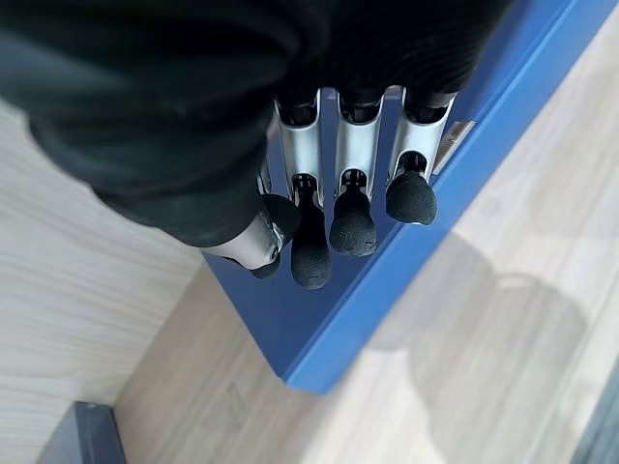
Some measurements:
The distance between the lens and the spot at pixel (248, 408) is 10.6 inches.
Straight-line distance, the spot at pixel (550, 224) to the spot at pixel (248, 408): 10.5 inches.
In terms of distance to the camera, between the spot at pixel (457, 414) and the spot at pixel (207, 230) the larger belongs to the spot at pixel (457, 414).
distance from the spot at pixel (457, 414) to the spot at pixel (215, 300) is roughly 10.6 inches
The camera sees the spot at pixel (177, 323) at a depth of 15.3 inches.
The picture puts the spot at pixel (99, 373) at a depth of 13.8 inches.
